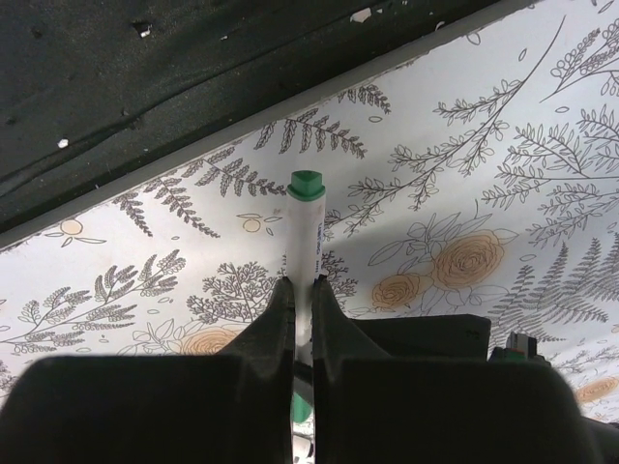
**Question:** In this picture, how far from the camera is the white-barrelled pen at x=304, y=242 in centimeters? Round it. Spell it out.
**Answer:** thirteen centimetres

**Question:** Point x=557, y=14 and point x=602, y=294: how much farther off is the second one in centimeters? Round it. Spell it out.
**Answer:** eleven centimetres

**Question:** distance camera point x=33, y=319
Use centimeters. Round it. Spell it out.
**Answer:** eighteen centimetres

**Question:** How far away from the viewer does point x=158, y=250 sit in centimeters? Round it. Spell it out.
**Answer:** seventeen centimetres

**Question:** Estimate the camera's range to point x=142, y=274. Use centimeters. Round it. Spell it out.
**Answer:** seventeen centimetres

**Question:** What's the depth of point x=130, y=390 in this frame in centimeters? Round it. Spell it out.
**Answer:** three centimetres

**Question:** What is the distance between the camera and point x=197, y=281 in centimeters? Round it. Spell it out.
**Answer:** eighteen centimetres

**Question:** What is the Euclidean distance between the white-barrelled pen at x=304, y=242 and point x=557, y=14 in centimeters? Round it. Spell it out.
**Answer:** twelve centimetres

